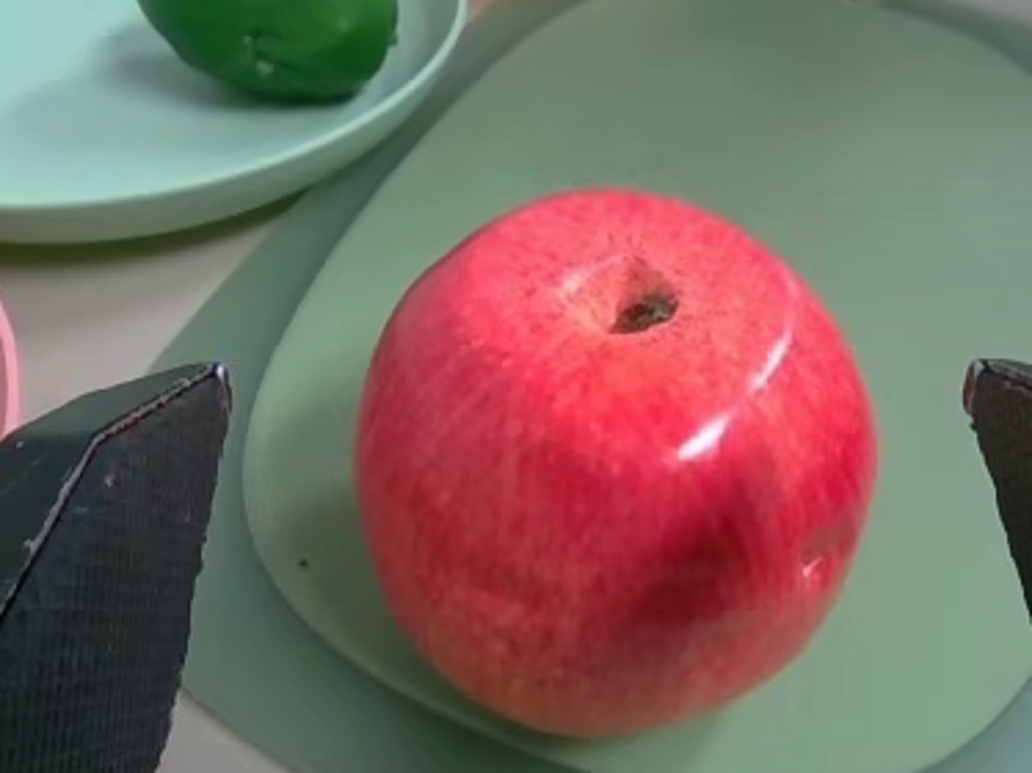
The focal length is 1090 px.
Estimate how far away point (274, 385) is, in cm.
22.0
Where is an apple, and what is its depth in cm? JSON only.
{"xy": [613, 451], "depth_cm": 13.3}
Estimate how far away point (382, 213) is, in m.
0.265
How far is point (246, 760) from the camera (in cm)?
16.7
